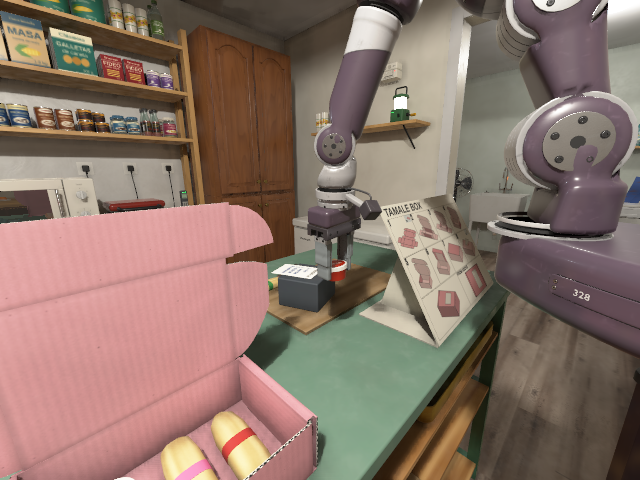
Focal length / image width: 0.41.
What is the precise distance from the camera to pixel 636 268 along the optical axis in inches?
9.11

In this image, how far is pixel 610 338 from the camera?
0.248m

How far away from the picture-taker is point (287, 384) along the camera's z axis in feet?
1.504

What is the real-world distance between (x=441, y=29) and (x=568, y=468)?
2338mm

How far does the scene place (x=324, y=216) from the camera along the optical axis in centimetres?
45.4

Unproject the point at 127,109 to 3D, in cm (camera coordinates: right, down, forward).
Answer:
(-133.2, -90.3, 192.7)

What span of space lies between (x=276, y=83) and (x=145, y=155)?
44.68 inches

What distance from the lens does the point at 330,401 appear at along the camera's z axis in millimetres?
424

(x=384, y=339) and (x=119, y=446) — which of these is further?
(x=384, y=339)

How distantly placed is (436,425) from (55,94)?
8.132 ft

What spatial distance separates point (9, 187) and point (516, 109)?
476.8cm

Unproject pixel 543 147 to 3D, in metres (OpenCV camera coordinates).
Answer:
(0.247, -0.102, 0.308)

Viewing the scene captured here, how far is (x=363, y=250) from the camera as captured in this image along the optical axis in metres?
1.206

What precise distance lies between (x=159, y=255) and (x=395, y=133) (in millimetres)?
2071

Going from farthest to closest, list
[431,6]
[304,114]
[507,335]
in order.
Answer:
[304,114] > [507,335] > [431,6]

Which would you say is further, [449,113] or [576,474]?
[449,113]

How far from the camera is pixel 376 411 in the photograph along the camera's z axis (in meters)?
0.406

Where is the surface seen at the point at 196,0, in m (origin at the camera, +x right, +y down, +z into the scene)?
(-0.906, -1.757, 2.044)

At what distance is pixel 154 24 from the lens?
1742 mm

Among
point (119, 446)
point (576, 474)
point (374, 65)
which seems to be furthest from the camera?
point (576, 474)

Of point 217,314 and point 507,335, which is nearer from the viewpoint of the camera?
point 217,314

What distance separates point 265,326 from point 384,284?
378mm

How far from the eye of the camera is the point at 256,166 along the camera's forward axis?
7.230 ft
